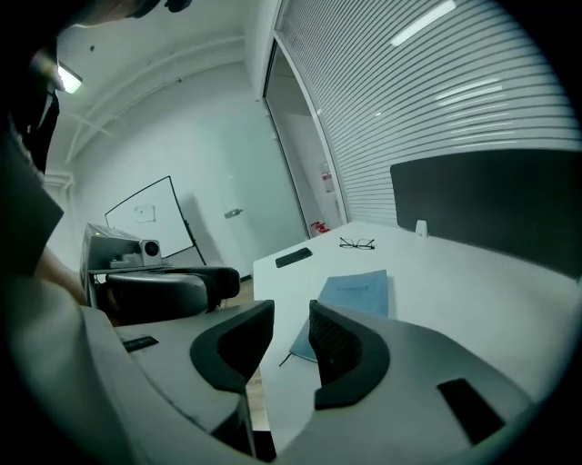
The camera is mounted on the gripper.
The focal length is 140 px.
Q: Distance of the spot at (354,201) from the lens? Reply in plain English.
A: From the lens, the spot at (354,201) is about 0.73 metres away.
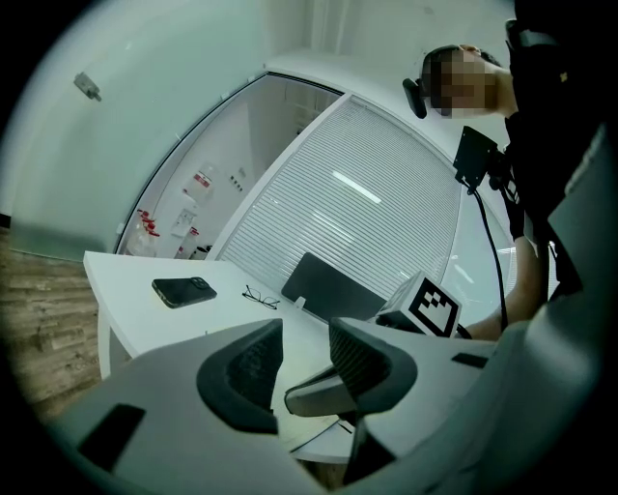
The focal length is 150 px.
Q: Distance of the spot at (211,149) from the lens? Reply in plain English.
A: From the lens, the spot at (211,149) is about 1.35 metres away.
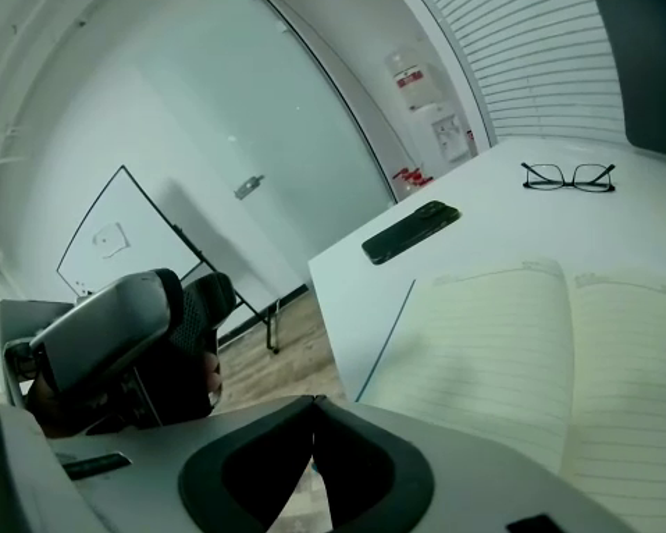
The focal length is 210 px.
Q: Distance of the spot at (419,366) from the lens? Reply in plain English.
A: From the lens, the spot at (419,366) is about 0.15 metres away.
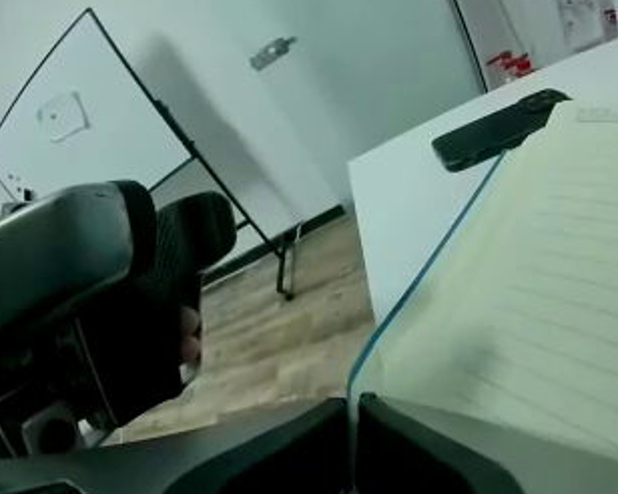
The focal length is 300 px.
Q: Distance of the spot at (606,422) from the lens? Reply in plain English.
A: From the lens, the spot at (606,422) is about 0.07 metres away.
